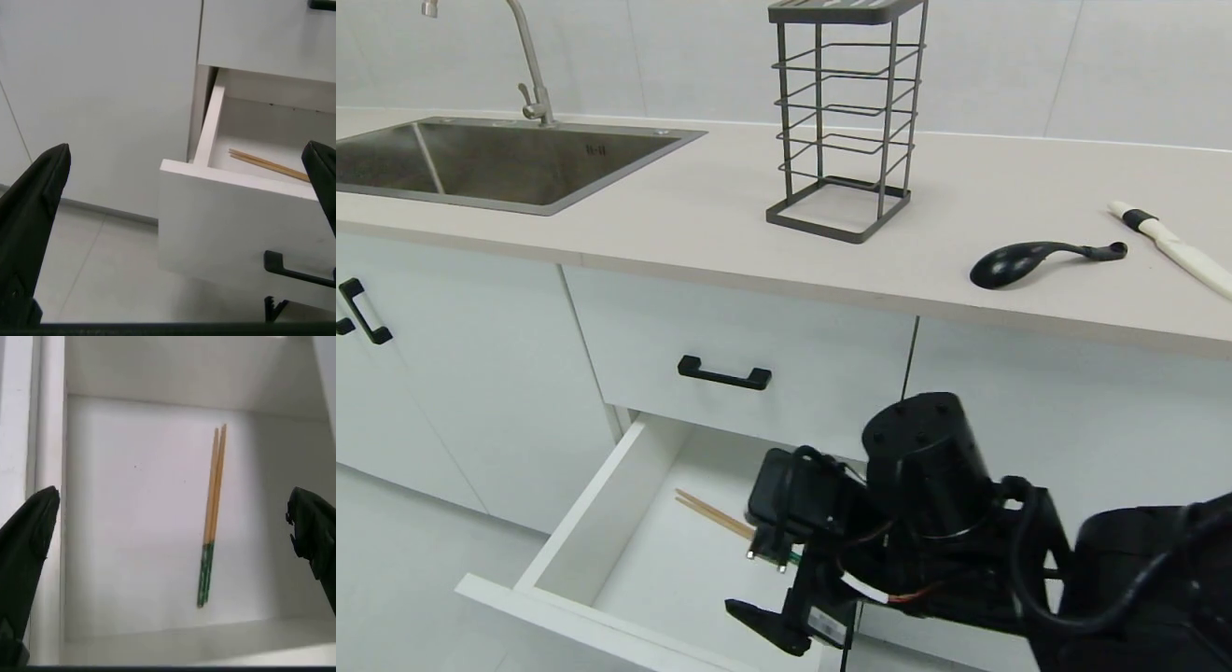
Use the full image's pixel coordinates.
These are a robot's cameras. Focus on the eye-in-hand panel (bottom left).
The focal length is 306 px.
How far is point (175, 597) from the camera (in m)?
0.345
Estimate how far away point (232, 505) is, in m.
0.385
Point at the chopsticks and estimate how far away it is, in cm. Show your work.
Position in the image: (210, 513)
Endpoints: (202, 606), (220, 428)
Span in the image = sqrt((220 - 202)**2 + (606 - 428)**2) = 179 px
Physical span ~ 23.0 cm
Depth = focal length * physical span / span in the image = 306 * 23.0 / 179 = 39.3 cm
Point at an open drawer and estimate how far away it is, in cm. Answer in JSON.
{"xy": [50, 476], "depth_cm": 21.5}
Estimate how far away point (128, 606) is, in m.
0.334
